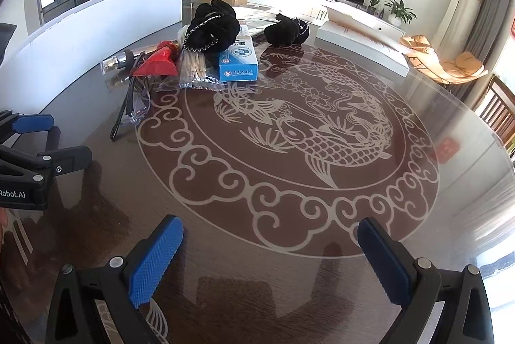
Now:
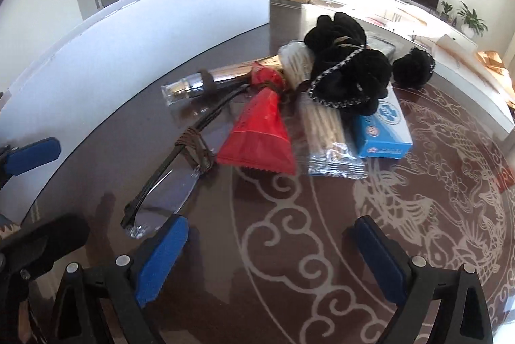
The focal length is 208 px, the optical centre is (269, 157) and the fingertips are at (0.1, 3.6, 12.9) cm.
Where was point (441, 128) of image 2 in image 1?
[307, 66]
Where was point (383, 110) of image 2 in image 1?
[239, 51]
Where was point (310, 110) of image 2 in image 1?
[185, 55]
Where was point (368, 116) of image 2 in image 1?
[222, 52]
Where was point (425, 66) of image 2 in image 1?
[290, 27]
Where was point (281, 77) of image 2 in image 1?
[175, 45]
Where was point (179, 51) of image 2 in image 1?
[112, 43]
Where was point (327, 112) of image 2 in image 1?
[195, 54]
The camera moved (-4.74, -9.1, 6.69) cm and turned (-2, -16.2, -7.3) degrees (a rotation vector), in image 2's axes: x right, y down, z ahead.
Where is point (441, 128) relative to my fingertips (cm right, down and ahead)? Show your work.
In image 1: (307, 66)
Lens distortion: large, but it mostly cancels out here
Corrected for the turn = (307, 66) rotated by (2, 16.2, 7.3) degrees = (388, 57)
Disparity in y = 57 − 128 = -71 px
Pixels from centre = 57 − 157 = -100 px
Depth = (focal length × move down − pixels from centre × move ahead) ÷ disparity = (208 × (-9.1) − (-100) × 6.69) ÷ (-71) = (-1892.8 − (-669)) ÷ (-71) = -1223.8 ÷ (-71) = 17.2 cm
Right of the camera ≈ 19.3 cm
Down from the camera ≈ -3.2 cm
Offset = (right, down, depth) − fingertips = (19.3, -3.2, 17.2) − (0.1, 3.6, 12.9) = (19.2, -6.8, 4.3) cm
Between the fingers? no
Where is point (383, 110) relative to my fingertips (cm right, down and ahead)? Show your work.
In image 1: (239, 51)
Lens distortion: too large to triangulate
Depth ≈ 14.0 cm
Right of the camera ≈ 8.9 cm
Down from the camera ≈ -3.6 cm
Offset = (right, down, depth) − fingertips = (8.9, -3.6, 14.0) − (0.1, 3.6, 12.9) = (8.8, -7.2, 1.1) cm
Between the fingers? no
